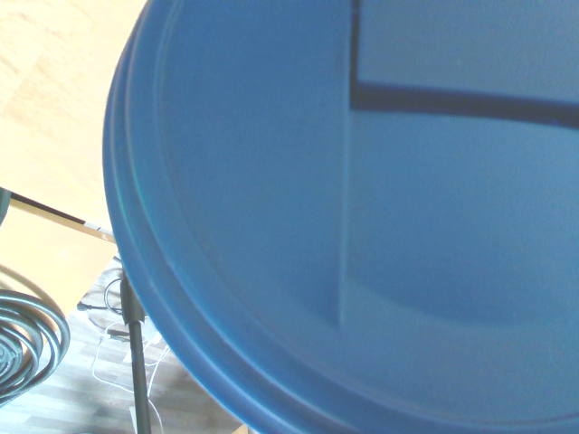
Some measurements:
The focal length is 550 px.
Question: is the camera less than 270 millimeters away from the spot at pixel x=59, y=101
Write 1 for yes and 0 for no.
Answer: 0

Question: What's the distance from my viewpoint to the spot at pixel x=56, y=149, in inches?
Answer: ~14.9 inches

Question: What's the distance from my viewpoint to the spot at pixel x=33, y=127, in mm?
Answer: ~363 millimeters

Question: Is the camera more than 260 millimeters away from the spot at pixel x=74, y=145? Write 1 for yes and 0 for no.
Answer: 1

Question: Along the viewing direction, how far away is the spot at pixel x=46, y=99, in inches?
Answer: ~13.9 inches

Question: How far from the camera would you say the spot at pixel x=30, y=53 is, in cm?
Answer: ~33.1 centimeters

